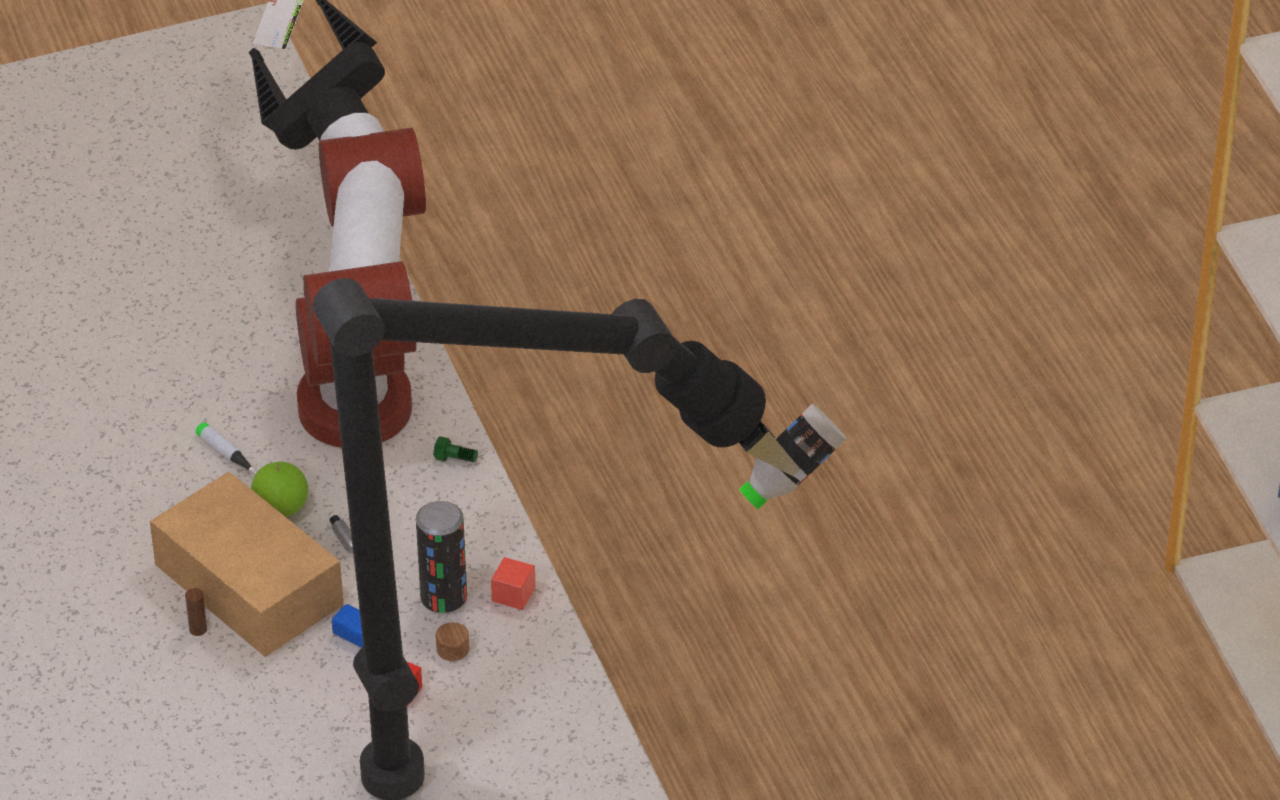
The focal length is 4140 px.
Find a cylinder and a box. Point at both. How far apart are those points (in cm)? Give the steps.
Cylinder: at (452, 641), depth ≈ 458.6 cm
Box: at (247, 563), depth ≈ 460.8 cm
Difference across the image ≈ 24.5 cm
Depth difference = 460.8 − 458.6 = 2.2 cm
Straight-line distance = √(difference across the image² + depth difference²) = √(24.5² + 2.2²) = 24.6 cm
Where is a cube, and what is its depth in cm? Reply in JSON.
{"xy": [513, 583], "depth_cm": 463.2}
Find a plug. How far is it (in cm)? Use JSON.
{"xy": [342, 532], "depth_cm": 472.0}
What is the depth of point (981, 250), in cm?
618.8
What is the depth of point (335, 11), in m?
5.002
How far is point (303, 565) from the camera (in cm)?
460.5
